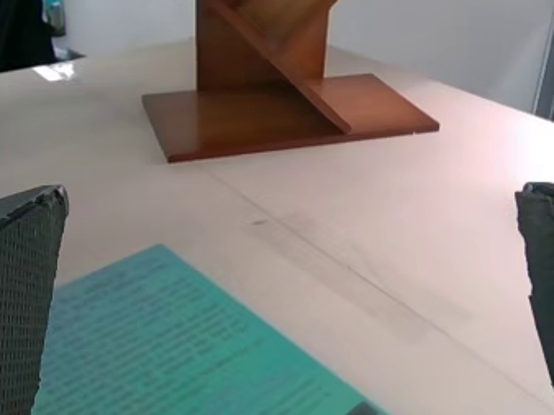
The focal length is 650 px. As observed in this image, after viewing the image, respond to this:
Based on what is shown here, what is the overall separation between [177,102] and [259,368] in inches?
15.77

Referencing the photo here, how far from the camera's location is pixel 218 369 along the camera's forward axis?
355 mm

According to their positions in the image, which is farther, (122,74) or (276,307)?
(122,74)

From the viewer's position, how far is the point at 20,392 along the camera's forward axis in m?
0.08

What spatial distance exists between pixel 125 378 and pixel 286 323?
10.6 centimetres

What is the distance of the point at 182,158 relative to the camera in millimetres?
584

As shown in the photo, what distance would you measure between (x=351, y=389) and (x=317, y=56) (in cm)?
46.8

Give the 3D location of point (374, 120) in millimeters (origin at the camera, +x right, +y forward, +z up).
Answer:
(99, 670, 90)

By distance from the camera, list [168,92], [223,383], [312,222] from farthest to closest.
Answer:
[168,92] > [312,222] > [223,383]

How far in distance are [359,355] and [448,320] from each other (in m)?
0.07

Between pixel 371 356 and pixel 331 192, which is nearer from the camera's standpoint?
pixel 371 356

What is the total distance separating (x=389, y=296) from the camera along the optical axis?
1.418ft

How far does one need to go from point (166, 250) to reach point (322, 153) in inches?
8.46

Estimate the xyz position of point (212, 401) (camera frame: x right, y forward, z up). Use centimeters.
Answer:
(-3.3, 33.8, -9.7)

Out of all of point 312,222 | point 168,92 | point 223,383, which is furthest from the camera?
point 168,92

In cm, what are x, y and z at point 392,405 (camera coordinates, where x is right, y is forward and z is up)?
(5.9, 35.5, -10.2)

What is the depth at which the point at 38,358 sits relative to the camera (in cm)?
9.0

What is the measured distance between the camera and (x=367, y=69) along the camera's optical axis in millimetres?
836

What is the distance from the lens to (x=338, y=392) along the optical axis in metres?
0.34

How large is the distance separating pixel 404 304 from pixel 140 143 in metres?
0.31

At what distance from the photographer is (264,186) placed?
0.55 metres

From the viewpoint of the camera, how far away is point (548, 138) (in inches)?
26.03
